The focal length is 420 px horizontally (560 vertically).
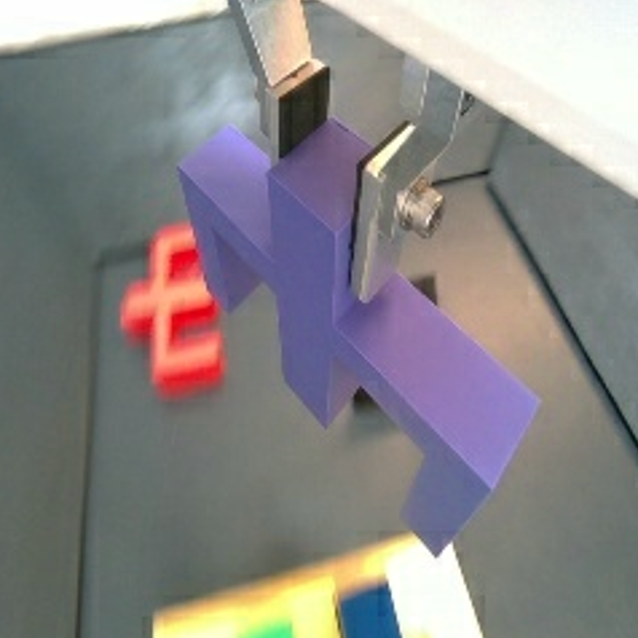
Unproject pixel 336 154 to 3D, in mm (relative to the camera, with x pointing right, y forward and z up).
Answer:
(6, 145, 43)

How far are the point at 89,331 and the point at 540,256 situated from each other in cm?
55.3

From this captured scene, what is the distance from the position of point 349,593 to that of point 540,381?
0.294 metres

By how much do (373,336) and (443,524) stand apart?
0.067 m

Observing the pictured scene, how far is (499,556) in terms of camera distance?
378 mm

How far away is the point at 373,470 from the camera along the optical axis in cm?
41.3

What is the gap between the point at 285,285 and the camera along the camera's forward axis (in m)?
0.171

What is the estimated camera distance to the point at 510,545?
0.383 meters

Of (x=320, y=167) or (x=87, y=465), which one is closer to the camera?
(x=320, y=167)

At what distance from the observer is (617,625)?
0.355 meters

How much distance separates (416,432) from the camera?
15.0cm

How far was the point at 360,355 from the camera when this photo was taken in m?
0.154

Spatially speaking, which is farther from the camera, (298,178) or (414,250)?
(414,250)

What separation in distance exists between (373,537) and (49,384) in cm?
33.6

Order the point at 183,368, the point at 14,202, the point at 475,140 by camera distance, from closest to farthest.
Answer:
1. the point at 183,368
2. the point at 14,202
3. the point at 475,140

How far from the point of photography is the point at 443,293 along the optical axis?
1.698ft

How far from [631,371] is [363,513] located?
30.0 cm

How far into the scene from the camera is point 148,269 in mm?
530

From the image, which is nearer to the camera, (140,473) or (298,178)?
(298,178)

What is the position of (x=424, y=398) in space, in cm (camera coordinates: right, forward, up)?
(3.6, 14.5, -2.0)

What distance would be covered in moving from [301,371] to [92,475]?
31.2 centimetres

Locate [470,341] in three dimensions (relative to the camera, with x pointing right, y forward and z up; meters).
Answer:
(0.055, 0.154, -0.006)

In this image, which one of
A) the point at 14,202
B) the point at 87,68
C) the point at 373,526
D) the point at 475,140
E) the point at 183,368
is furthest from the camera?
the point at 475,140
